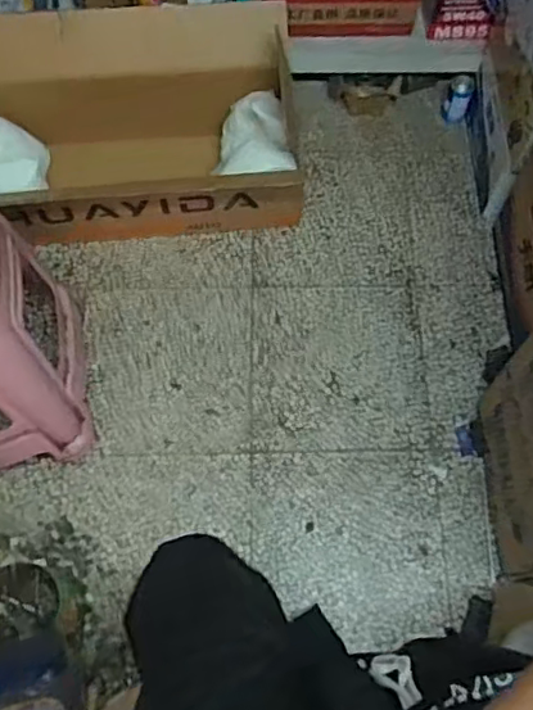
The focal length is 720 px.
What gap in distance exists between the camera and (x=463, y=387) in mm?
1600

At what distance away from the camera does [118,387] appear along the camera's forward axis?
5.285ft

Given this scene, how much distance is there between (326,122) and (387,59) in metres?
0.219

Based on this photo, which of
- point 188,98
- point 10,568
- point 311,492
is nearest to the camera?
point 10,568

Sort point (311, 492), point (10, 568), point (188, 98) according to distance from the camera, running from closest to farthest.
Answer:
point (10, 568)
point (311, 492)
point (188, 98)

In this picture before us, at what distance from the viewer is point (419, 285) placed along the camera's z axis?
1.688 metres

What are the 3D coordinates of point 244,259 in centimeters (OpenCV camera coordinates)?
(-5.0, -23.3, 171.4)

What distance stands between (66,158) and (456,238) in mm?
977

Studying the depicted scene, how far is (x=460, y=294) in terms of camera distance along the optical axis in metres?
1.679

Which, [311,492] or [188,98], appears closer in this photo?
[311,492]

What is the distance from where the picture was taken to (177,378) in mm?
1618

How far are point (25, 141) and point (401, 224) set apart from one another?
0.917 meters

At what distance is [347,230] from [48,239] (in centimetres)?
70.0

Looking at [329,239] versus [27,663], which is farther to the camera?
[329,239]

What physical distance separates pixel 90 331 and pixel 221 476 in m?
0.443

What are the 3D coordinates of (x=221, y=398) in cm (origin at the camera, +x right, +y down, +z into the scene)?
(-9.5, 9.0, 159.6)

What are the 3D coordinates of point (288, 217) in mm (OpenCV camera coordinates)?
(52, -315, 1605)

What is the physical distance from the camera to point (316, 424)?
157.8cm

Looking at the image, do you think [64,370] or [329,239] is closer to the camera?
[64,370]

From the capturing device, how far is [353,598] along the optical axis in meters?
1.465

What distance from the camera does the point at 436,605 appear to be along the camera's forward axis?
145.5 centimetres

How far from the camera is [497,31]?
1.537 m

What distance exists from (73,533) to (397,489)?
0.665 metres
